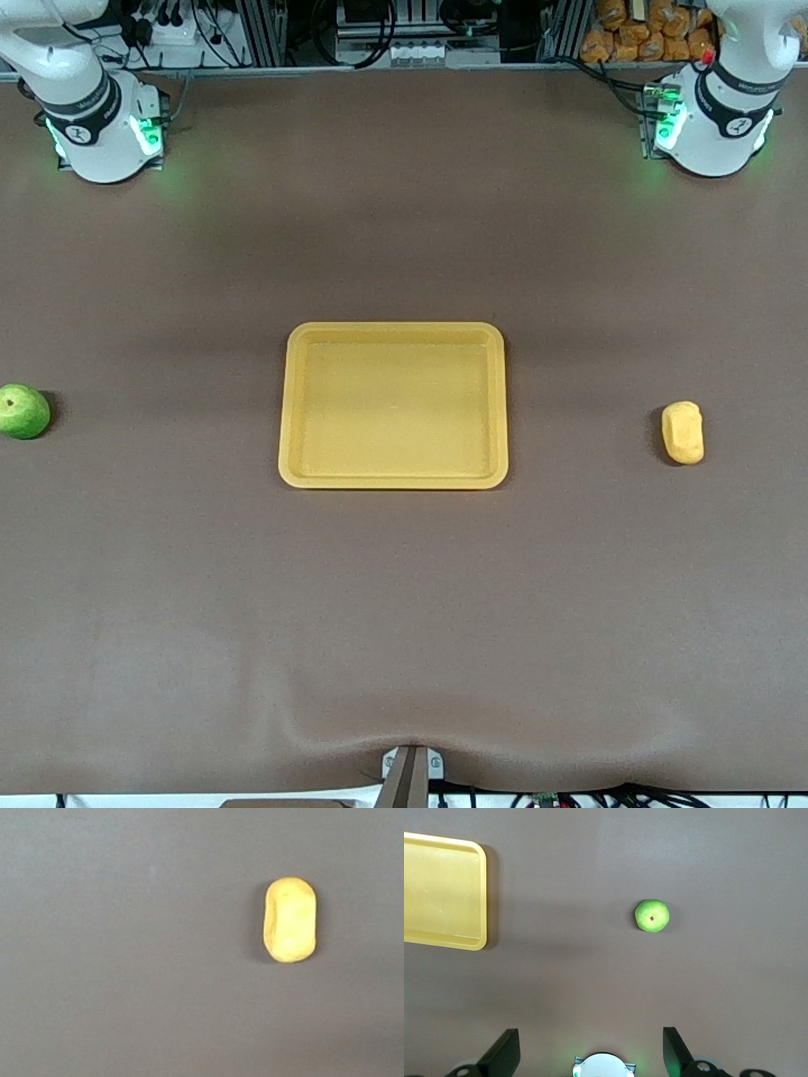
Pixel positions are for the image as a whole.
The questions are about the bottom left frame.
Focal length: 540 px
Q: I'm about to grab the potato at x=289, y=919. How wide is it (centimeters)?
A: The estimated width of the potato at x=289, y=919 is 5.9cm.
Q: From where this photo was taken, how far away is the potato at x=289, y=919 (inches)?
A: The potato at x=289, y=919 appears at a camera distance of 22.4in.
